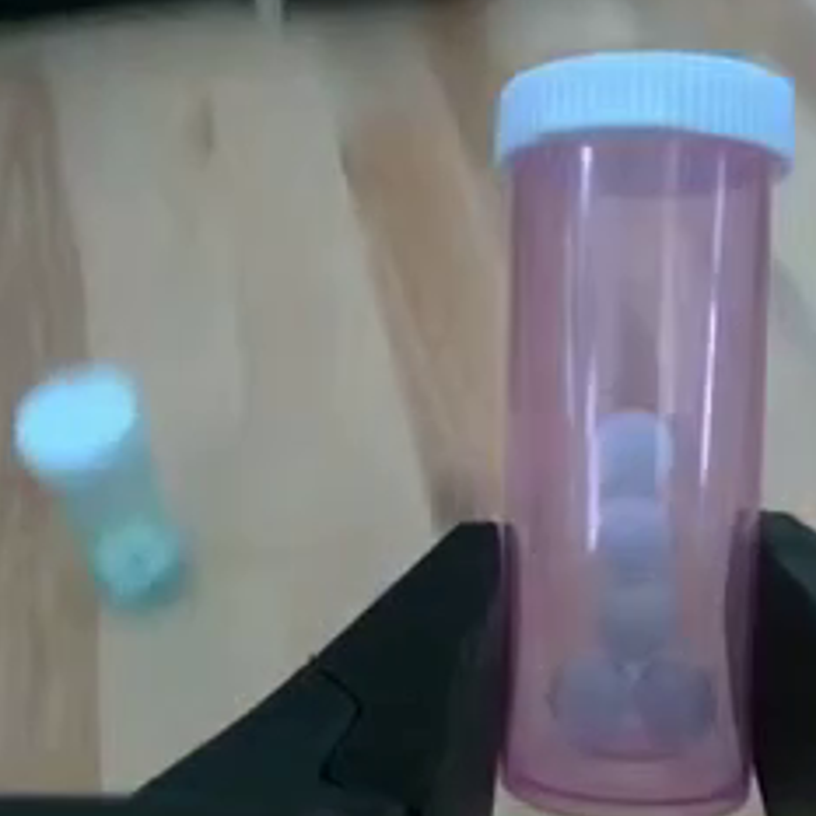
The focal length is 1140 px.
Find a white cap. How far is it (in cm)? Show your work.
Position in the image: (646, 99)
Edges: (503, 105), (793, 113)
Apparent size = √((793 − 503)² + (113 − 105)²) = 290 px
Real size ≈ 2.5 cm
Depth = focal length × real size ÷ apparent size = 1140 × 2.5 ÷ 290 = 9.8 cm
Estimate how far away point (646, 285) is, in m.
0.095
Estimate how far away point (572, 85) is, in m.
0.094
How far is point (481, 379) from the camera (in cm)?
33.9
